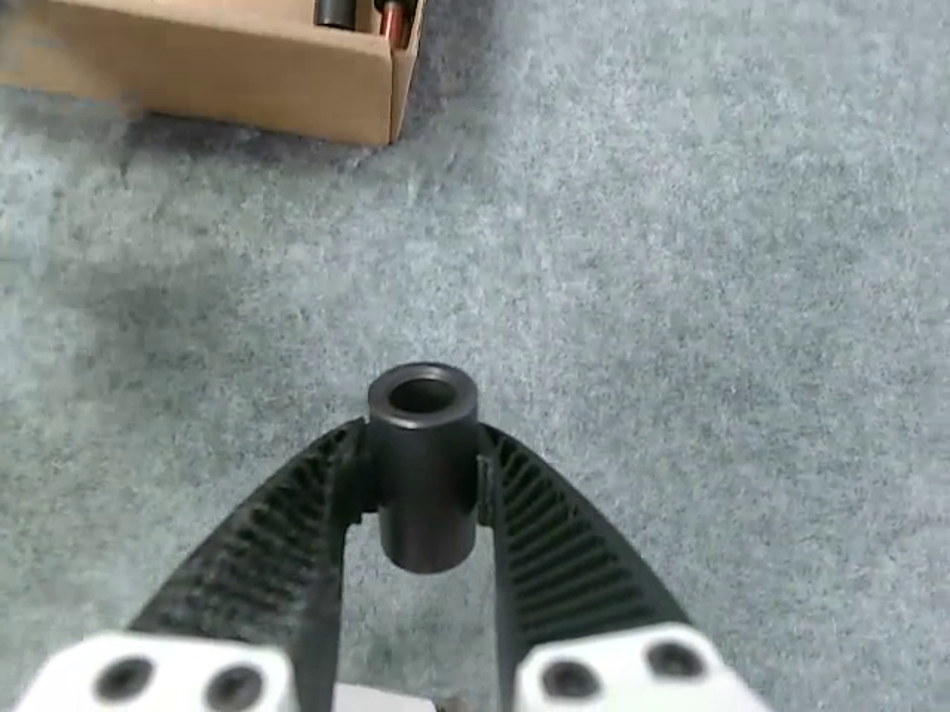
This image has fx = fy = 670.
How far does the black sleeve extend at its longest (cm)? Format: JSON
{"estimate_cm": 4.2}
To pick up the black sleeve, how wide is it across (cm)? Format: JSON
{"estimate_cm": 1.8}
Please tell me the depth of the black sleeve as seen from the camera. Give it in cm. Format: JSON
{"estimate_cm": 12.1}
